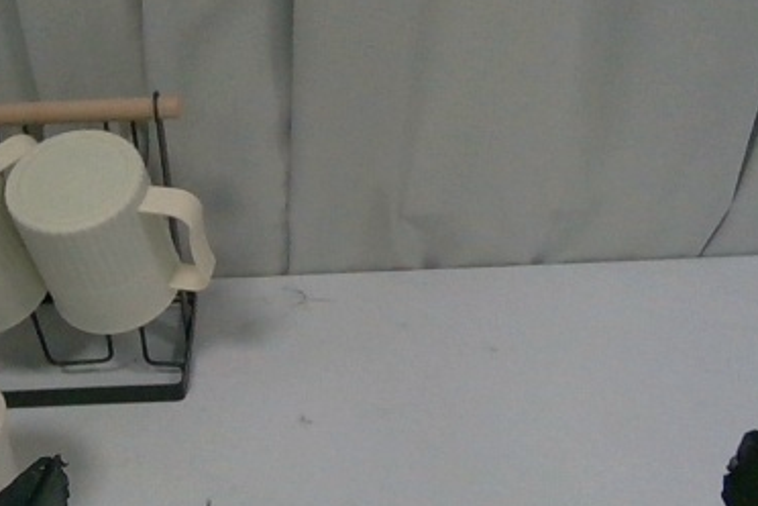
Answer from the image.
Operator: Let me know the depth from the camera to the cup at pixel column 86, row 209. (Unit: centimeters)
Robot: 42.1 cm
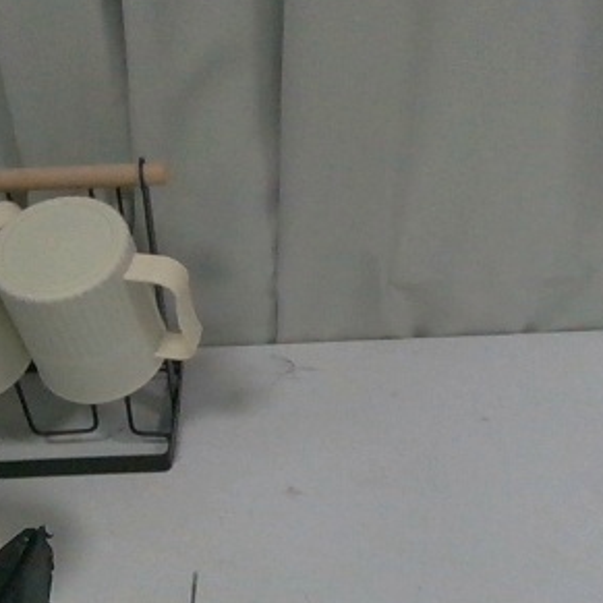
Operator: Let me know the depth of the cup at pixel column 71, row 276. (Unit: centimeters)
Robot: 42.1 cm
